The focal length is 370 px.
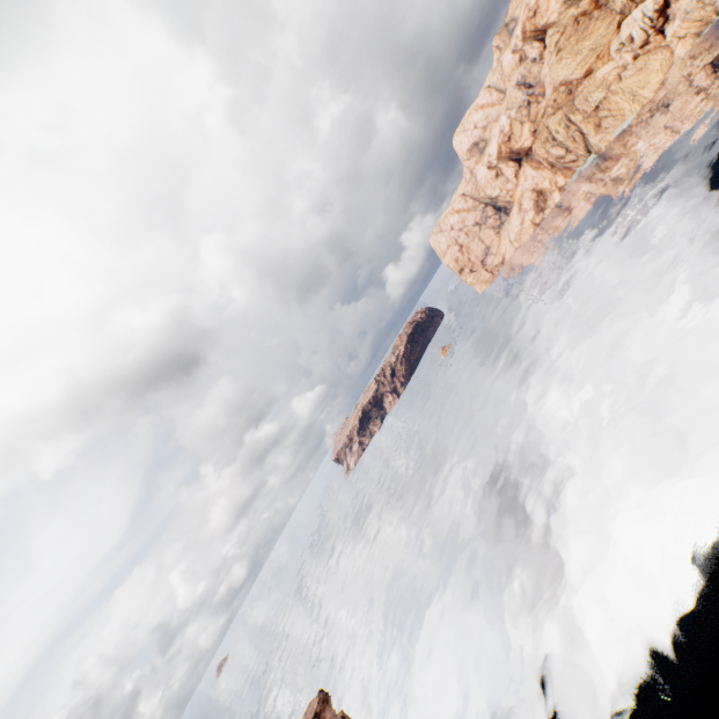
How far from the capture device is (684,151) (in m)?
57.7

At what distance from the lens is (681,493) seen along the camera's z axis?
95.9ft

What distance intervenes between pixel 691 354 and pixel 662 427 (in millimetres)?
7965

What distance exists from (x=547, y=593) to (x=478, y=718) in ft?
43.7

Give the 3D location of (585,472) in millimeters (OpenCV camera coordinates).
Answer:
(24351, 12154, 39865)

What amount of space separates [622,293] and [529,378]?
743 inches

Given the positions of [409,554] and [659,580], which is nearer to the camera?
[659,580]

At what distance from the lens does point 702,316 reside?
121ft

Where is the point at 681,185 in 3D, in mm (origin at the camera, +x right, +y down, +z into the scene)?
(46518, -25086, 53232)

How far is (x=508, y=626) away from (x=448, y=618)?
12420mm

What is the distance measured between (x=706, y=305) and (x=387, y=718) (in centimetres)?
6189

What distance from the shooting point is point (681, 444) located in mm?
31506

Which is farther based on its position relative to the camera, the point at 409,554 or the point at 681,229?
the point at 409,554

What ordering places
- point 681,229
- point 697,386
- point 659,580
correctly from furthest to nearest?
point 681,229 → point 697,386 → point 659,580

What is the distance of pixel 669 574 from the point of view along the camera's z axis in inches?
1057

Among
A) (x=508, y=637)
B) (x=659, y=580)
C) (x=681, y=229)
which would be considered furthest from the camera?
(x=681, y=229)

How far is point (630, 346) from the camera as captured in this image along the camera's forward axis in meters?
44.3

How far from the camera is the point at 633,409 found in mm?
38478

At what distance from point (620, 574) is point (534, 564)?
10.5m

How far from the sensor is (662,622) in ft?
84.1

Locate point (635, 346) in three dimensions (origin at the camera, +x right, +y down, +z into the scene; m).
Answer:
(32.50, -1.54, 43.53)

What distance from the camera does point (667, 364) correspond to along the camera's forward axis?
123 feet

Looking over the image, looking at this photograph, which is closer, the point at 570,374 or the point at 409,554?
the point at 570,374
